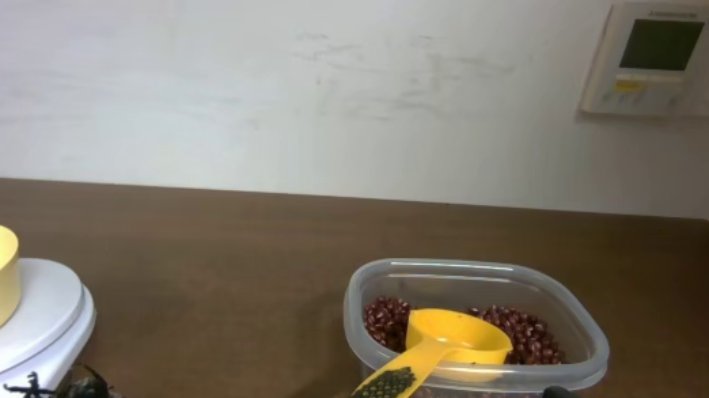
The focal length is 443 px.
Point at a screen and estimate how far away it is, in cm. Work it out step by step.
Position in the image: (664, 55)
Endpoints: (626, 43), (694, 46)
Apparent size = √((694 - 626)² + (46 - 43)²) = 68 px
Real size ≈ 8.0 cm
Distance from the camera = focal length × real size / apparent size = 443 × 8.0 / 68 = 52.1 cm
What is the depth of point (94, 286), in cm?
41.4
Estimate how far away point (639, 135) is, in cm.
57.5
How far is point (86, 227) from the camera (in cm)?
51.2
